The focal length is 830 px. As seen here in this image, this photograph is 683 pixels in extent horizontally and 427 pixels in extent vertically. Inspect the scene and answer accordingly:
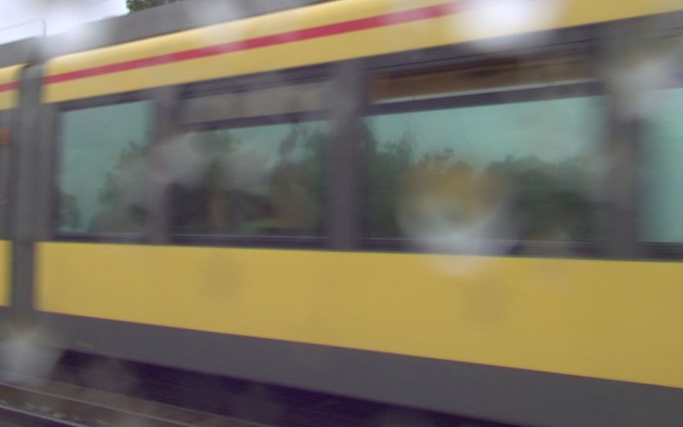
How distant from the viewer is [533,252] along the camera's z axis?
5024 millimetres

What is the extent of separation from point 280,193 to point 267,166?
0.22m

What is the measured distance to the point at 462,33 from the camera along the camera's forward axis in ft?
17.4

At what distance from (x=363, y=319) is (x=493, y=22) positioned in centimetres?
198

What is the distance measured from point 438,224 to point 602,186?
0.94 metres

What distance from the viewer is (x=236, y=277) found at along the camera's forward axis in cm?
622

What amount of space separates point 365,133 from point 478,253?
108 cm

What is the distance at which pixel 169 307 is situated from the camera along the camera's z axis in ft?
21.5

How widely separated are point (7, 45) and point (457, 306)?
5683 millimetres

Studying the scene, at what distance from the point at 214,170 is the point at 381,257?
5.24 ft

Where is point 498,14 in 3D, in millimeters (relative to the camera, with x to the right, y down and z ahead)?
(928, -1160, 5178)

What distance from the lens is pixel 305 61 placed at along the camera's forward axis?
5.91 m

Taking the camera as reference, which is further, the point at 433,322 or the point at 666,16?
the point at 433,322

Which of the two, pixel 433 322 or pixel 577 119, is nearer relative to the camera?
pixel 577 119

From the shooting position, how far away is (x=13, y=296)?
304 inches

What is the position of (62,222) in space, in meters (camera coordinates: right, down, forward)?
(-2.51, 0.09, 7.24)

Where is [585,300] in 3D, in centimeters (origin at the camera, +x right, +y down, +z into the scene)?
(133, 46, 486)

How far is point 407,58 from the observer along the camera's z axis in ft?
18.2

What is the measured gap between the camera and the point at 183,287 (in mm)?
6462

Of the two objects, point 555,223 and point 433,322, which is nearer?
point 555,223

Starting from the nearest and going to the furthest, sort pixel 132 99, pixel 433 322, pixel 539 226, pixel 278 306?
1. pixel 539 226
2. pixel 433 322
3. pixel 278 306
4. pixel 132 99

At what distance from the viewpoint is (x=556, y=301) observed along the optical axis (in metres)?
4.95

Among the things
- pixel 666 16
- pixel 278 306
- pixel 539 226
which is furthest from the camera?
pixel 278 306
